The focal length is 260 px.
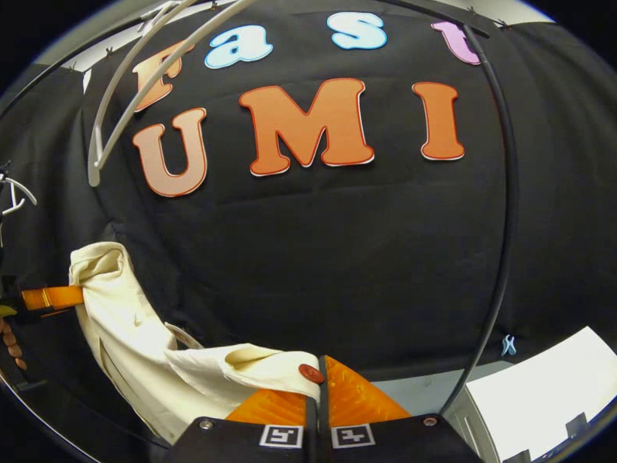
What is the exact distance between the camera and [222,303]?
2.567 ft

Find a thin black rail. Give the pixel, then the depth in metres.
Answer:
(511, 195), 0.235 metres

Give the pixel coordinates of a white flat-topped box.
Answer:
(545, 397)

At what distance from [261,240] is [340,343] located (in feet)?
1.562

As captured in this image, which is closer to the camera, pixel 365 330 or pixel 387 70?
pixel 387 70

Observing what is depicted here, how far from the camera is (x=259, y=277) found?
2.430 ft

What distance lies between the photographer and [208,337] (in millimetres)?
845

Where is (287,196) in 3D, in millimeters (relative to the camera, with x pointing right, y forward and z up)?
(-59, 677, 110)

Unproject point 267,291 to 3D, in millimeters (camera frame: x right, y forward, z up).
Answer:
(-132, 749, -215)

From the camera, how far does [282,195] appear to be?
26.69 inches

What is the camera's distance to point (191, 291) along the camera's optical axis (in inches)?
31.62

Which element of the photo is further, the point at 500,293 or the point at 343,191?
the point at 343,191

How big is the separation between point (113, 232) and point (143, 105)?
543 millimetres

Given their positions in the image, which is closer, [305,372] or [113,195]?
[305,372]

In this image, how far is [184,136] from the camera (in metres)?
0.662

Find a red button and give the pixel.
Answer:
(310, 372)

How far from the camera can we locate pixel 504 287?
260 mm

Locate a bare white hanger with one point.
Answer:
[165, 63]

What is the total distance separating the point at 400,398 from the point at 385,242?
84.1 cm

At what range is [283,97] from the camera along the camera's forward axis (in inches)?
24.07

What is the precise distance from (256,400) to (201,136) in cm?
77.4
